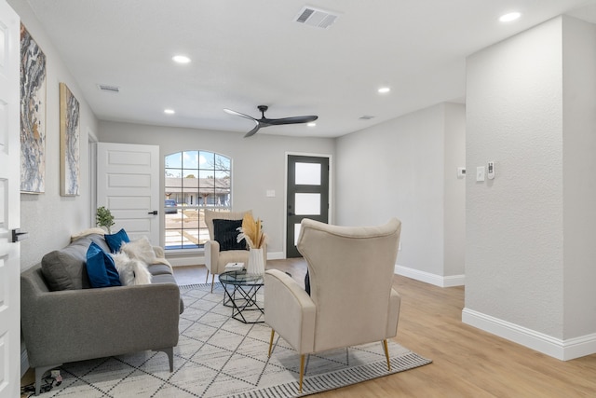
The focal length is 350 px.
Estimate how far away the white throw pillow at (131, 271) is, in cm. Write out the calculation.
Endpoints: (111, 254), (150, 283)
True span ≈ 33.6 cm
Span in pixels = √((150 − 111)² + (283 − 254)²) = 49 px
Depth = focal length × true span ÷ span in pixels = 350 × 33.6 ÷ 49 = 240.0 cm
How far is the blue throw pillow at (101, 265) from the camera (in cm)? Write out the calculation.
Endpoints: (94, 241), (105, 287)
True span ≈ 30.4 cm
Span in pixels = √((105 − 94)² + (287 − 241)²) = 47 px
Depth = focal length × true span ÷ span in pixels = 350 × 30.4 ÷ 47 = 226.4 cm
